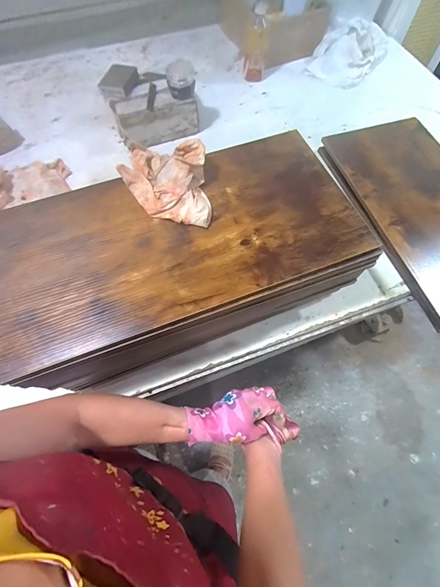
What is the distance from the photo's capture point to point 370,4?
0.914 m

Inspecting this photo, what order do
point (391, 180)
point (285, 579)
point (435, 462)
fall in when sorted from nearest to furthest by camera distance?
1. point (285, 579)
2. point (391, 180)
3. point (435, 462)

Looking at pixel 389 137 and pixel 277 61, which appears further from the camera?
pixel 277 61

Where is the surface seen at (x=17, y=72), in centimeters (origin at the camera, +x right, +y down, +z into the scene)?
(-60.0, -65.4, 86.7)

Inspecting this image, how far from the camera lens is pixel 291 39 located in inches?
34.92

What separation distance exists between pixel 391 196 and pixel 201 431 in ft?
2.133

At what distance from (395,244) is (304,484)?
109.3cm

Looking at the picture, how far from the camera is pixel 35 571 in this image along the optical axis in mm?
186

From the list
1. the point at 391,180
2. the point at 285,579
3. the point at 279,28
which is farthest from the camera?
the point at 279,28

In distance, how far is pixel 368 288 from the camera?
640 mm

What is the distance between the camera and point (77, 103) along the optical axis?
0.816m

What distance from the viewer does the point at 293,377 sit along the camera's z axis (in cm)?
140.7

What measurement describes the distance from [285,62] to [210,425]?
1065 millimetres

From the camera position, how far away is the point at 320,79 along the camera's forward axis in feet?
3.033

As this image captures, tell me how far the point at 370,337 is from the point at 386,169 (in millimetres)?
980

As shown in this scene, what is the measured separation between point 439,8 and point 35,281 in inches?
59.81

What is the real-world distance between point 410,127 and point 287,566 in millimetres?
965

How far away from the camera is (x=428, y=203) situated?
0.676m

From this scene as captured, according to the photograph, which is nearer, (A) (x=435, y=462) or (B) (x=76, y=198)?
(B) (x=76, y=198)

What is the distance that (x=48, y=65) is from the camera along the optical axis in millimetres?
876

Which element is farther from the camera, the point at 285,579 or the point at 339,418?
the point at 339,418

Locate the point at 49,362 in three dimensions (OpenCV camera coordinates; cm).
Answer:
(-21.5, 8.7, 36.8)

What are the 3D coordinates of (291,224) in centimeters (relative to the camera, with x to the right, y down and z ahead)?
(11.0, -10.5, 45.1)
